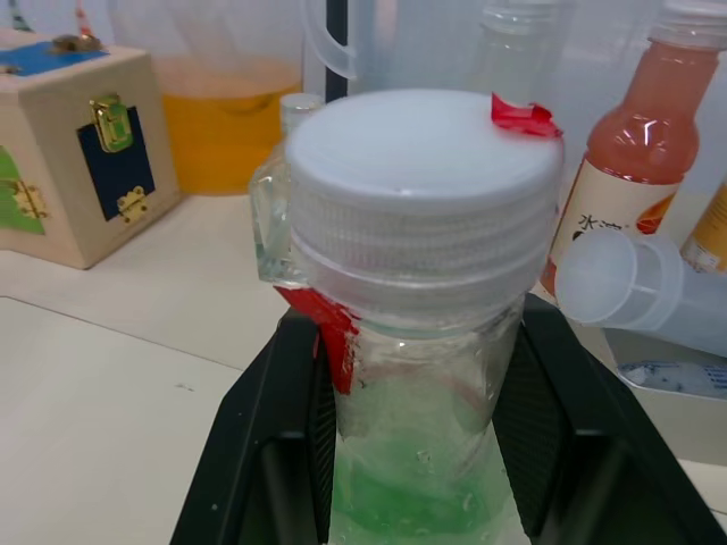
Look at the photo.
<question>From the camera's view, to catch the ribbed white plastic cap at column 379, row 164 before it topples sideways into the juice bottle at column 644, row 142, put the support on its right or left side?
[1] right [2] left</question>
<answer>1</answer>
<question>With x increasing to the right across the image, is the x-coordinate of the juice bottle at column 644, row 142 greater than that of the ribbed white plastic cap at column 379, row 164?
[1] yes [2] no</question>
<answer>1</answer>
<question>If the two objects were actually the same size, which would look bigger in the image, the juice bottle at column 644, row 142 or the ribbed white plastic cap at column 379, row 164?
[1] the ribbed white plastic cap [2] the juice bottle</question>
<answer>1</answer>
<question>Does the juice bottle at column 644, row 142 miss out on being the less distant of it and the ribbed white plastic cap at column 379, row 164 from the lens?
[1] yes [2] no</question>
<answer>1</answer>
